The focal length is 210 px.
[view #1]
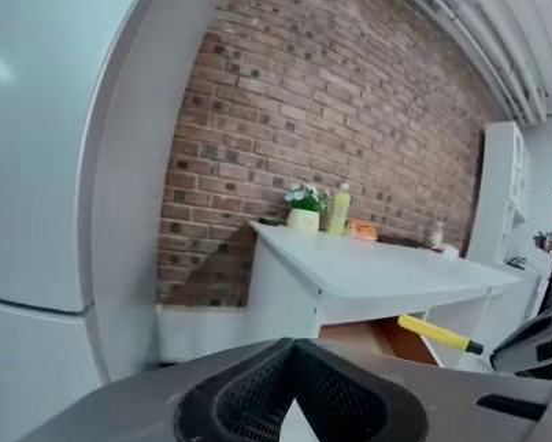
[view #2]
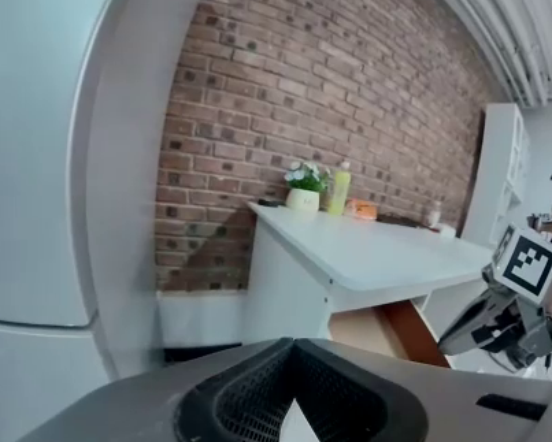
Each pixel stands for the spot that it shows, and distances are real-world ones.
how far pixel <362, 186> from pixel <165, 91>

I get 34.5 in.

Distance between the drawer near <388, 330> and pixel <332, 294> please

About 13.0 in apart.

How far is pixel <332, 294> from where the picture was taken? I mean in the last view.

Close to 11.6 in.

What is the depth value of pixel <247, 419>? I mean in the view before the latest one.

Its depth is about 2.3 in.

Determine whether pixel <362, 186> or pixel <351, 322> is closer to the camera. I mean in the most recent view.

Closer: pixel <351, 322>

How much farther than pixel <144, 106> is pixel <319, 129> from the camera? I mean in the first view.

Around 21.8 in deeper.

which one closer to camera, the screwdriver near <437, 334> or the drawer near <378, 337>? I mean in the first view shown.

Going with the screwdriver.

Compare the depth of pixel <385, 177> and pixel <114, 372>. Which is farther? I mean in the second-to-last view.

Pixel <385, 177> is further.

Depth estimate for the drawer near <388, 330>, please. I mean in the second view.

That's 18.5 in.

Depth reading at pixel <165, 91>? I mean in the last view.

Estimated at 19.2 in.

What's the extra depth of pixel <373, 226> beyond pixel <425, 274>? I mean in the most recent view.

Roughly 17.1 in.

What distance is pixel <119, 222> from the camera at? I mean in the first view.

Roughly 11.4 in.

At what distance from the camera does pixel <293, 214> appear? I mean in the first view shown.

Depth: 31.3 in.

